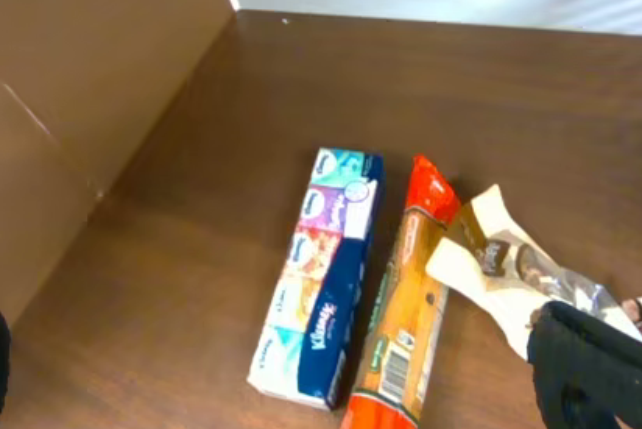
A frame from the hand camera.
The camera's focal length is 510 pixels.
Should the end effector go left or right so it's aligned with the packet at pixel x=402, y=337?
right
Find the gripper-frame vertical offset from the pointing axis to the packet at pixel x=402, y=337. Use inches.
down by 10.4 inches
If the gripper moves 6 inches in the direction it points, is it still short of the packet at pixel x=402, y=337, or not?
yes
